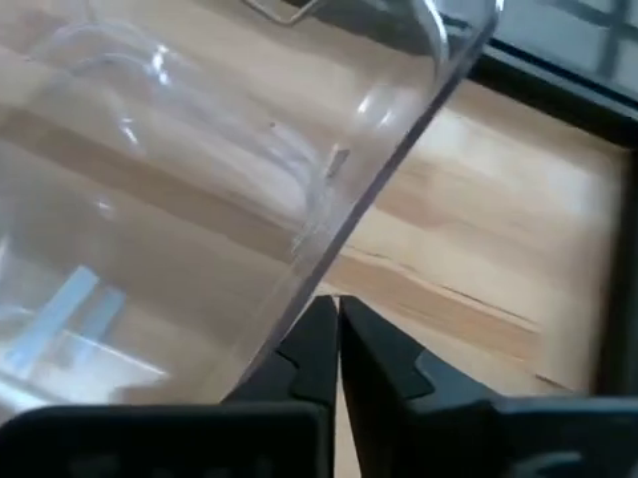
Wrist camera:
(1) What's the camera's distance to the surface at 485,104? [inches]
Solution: I'd estimate 10.0 inches.
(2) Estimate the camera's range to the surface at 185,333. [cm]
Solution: I'd say 18.6 centimetres.
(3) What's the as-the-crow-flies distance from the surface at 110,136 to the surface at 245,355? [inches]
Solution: It comes to 4.9 inches.
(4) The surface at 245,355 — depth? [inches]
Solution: I'd estimate 7.4 inches.
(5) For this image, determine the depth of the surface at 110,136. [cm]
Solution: That's 20.6 centimetres.
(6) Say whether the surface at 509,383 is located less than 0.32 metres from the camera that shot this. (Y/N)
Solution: Y
